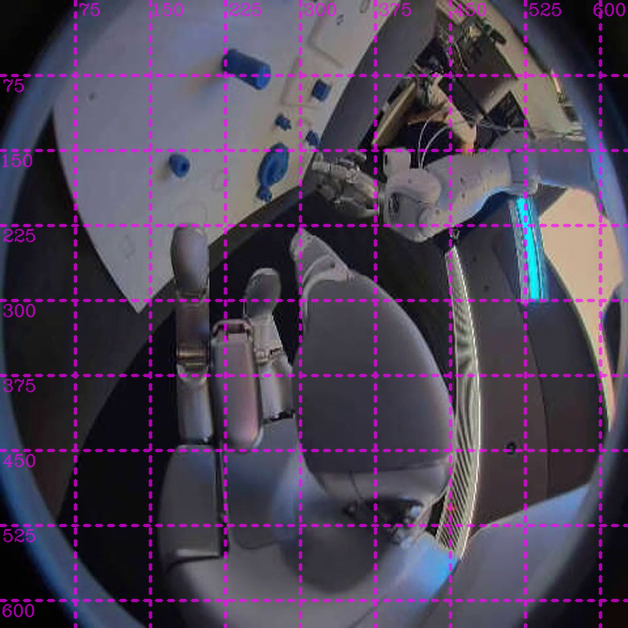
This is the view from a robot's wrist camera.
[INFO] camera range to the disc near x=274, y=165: 0.7 feet
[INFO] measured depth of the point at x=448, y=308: 5.2 feet
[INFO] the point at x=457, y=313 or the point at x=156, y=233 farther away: The point at x=457, y=313
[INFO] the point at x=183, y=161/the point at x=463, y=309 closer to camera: The point at x=183, y=161
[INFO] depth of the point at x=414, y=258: 5.3 feet
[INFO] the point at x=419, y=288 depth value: 4.7 feet
